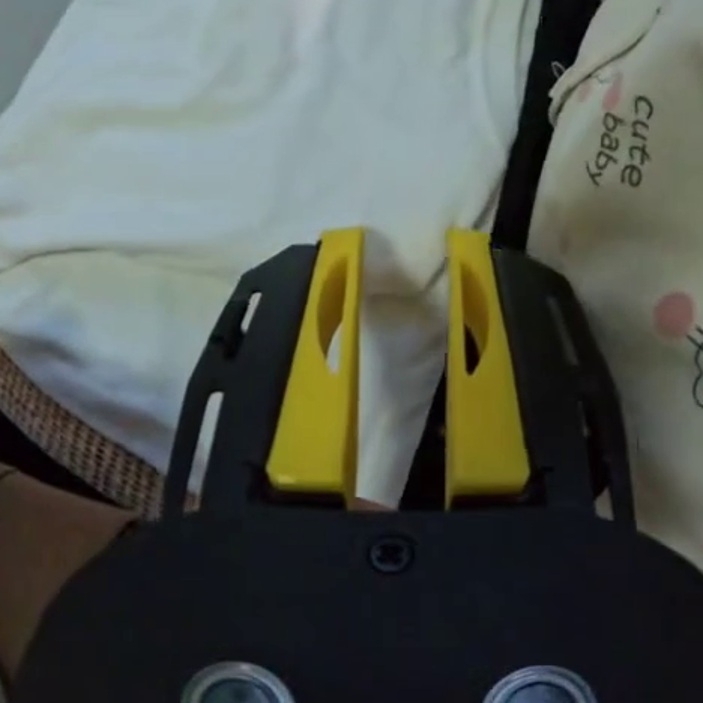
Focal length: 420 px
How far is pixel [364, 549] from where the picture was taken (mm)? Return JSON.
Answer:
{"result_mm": 57}
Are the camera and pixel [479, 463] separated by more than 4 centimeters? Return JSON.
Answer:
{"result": true}
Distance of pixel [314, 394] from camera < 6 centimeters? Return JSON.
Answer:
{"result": false}
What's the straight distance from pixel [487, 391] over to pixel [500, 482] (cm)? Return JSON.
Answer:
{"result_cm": 1.9}
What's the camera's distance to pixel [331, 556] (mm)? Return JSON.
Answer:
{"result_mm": 56}
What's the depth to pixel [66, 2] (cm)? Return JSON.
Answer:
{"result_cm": 24.3}
